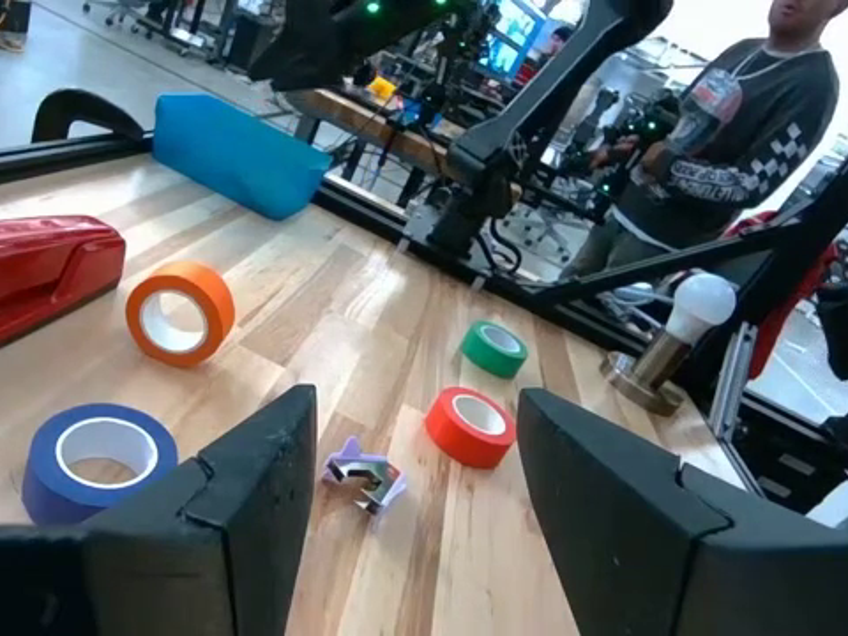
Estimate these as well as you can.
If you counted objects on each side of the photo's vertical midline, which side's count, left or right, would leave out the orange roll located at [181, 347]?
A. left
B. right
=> B. right
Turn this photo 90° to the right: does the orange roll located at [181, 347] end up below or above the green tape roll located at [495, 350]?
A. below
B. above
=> B. above
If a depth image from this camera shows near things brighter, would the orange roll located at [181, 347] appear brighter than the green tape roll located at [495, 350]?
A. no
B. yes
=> B. yes
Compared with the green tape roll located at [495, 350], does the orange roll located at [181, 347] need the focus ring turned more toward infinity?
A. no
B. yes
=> A. no
